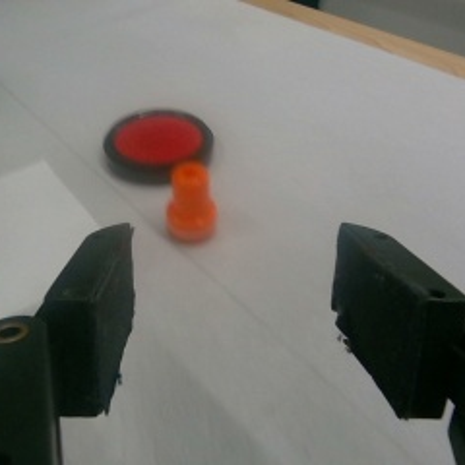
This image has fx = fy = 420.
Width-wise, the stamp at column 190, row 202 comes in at 2.2cm.
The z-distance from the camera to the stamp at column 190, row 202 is 20.3cm.
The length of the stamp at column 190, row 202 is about 4.1cm.
